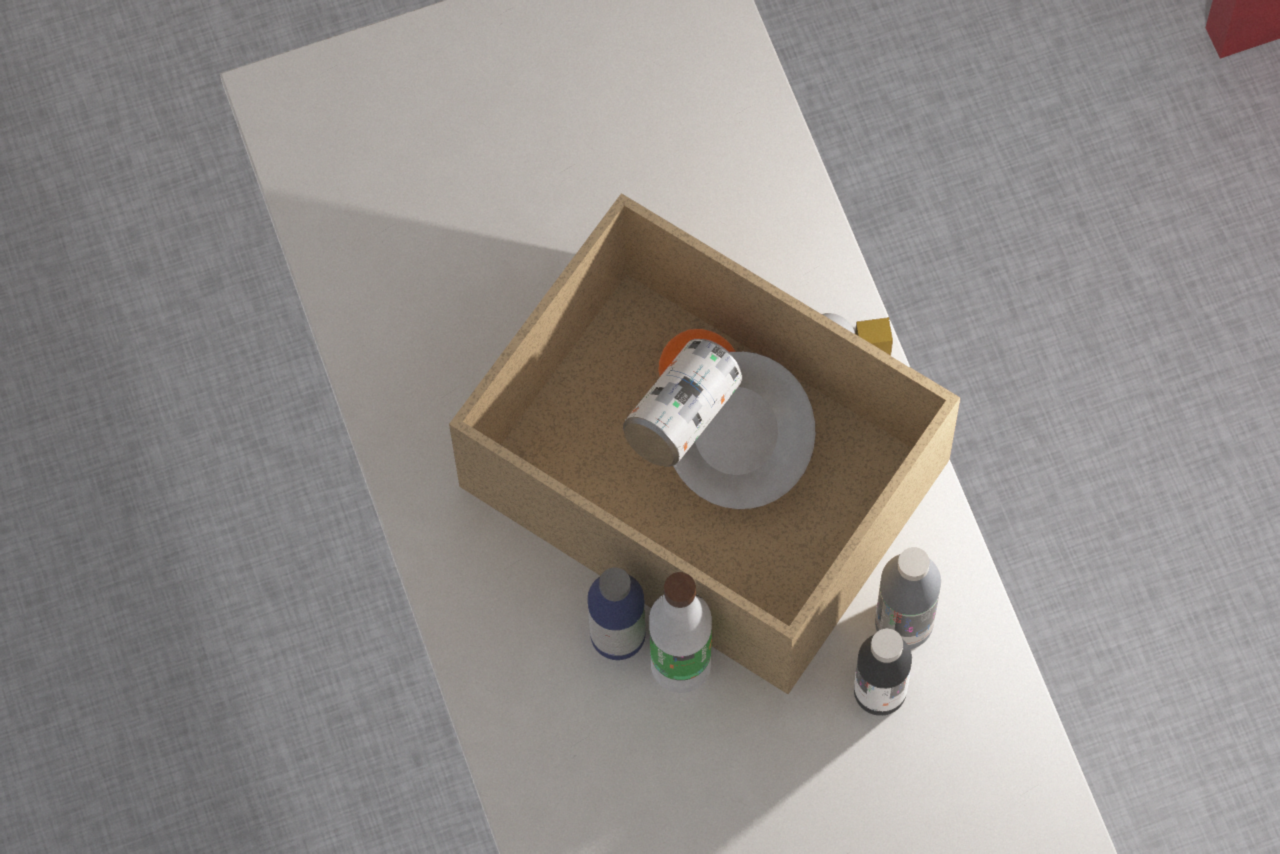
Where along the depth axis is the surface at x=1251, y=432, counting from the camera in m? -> 4.57 m from the camera.
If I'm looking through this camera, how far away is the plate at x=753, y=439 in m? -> 3.69 m, roughly.
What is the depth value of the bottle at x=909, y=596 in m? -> Maybe 3.53 m.
